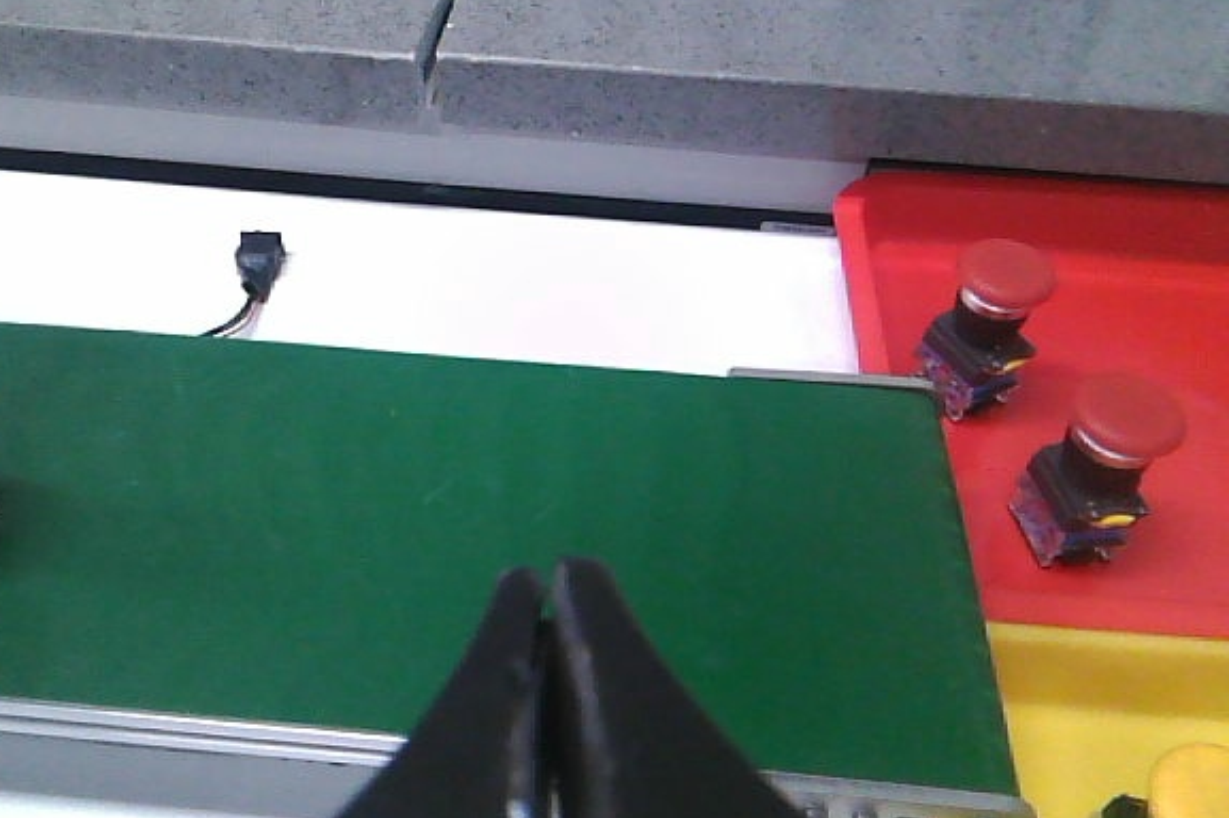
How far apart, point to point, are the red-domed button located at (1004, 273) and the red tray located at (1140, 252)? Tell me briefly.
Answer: I get 16.2 cm.
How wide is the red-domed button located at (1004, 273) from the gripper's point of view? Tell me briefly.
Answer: 3.5 cm wide.
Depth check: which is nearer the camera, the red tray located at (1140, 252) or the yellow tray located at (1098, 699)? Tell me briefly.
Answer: The yellow tray.
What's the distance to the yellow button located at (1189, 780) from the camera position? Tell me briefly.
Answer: Roughly 28.3 cm from the viewpoint.
